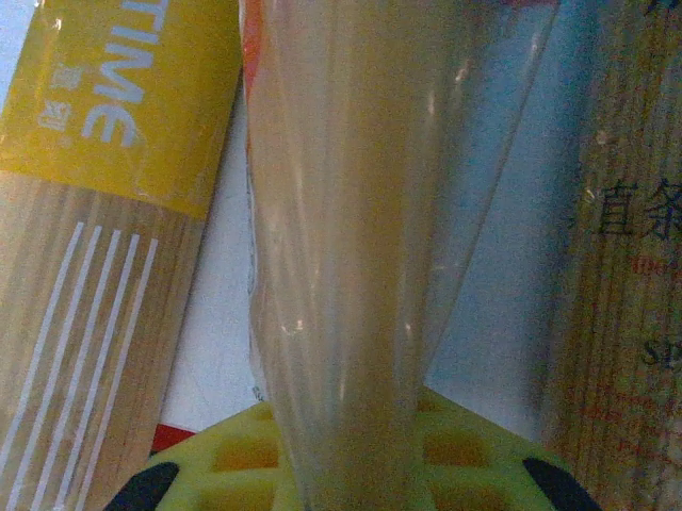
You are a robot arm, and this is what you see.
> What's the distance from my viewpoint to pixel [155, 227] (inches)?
5.2 inches
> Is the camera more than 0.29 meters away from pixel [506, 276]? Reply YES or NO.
NO
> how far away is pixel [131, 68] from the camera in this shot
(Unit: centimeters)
13.1 centimeters
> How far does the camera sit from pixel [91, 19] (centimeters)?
13.4 centimeters
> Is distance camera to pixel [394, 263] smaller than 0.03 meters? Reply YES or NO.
NO
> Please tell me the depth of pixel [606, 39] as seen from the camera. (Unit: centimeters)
11.4 centimeters
